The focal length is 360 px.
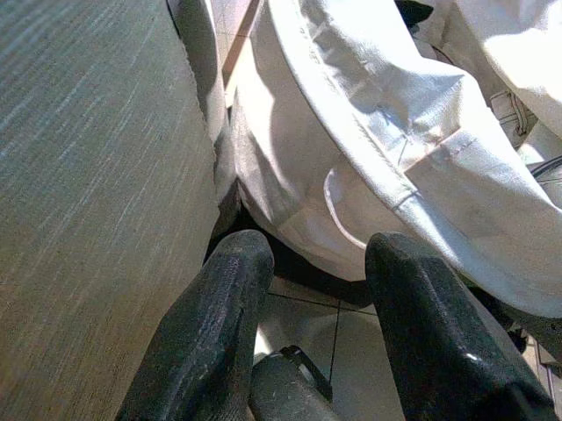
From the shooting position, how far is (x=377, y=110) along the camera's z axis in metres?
0.20

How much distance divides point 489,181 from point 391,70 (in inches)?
2.97

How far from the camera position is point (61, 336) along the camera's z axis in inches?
3.79

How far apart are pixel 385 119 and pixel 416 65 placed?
0.114ft

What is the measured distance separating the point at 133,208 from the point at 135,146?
2.1 centimetres

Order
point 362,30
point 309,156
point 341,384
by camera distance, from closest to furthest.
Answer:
1. point 362,30
2. point 309,156
3. point 341,384

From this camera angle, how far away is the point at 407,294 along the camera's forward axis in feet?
0.24

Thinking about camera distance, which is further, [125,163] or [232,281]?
[125,163]

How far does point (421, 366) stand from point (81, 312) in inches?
3.61

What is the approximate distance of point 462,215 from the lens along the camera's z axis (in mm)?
204

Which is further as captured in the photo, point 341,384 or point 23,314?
point 341,384

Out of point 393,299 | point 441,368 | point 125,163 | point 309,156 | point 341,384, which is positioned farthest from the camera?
point 341,384

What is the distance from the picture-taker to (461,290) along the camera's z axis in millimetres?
67

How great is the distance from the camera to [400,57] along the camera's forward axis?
180 millimetres

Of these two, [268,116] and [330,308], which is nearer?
[268,116]

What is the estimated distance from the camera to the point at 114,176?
109 mm

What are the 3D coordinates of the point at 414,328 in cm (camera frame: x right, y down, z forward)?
(2.6, 2.2, 6.9)

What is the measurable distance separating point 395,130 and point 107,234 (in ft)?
0.52

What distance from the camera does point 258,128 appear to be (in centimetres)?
37.2

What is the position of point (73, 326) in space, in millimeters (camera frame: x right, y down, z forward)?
(-59, 32, 101)

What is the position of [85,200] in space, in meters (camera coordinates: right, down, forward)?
(-0.054, -0.004, 0.098)

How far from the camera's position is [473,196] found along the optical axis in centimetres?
19.0

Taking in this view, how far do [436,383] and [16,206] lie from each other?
0.09 meters
